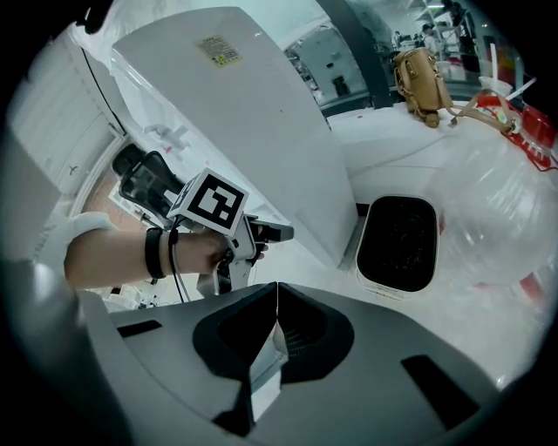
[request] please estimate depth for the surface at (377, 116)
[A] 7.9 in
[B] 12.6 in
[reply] B
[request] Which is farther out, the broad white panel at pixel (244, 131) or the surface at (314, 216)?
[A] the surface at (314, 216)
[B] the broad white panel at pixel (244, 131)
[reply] A
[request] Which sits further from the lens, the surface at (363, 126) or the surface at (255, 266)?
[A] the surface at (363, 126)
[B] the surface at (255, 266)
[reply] B
